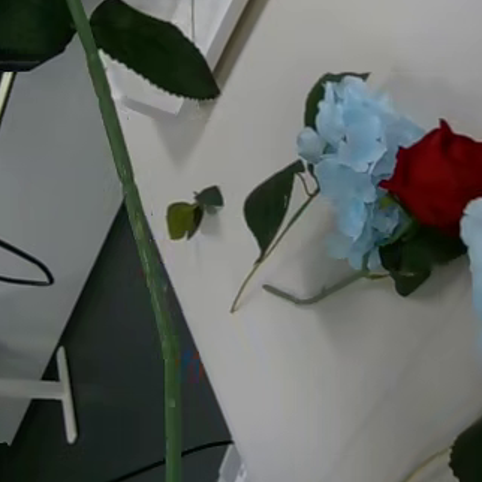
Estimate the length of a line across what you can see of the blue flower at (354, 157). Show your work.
Actual size ≈ 14.2 cm
Endpoints: (332, 255), (370, 92)
Size in the image = √((370 - 332)² + (255 - 92)²) = 167 px
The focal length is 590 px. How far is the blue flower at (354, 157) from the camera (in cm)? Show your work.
Distance = focal length × actual size / size in the image = 590 × 14.2 / 167 = 50.2 cm
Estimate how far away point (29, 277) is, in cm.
305.0
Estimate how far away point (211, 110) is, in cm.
82.8
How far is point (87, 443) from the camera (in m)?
2.796
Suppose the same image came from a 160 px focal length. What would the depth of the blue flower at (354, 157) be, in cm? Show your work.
Distance = focal length × actual size / size in the image = 160 × 14.2 / 167 = 13.6 cm
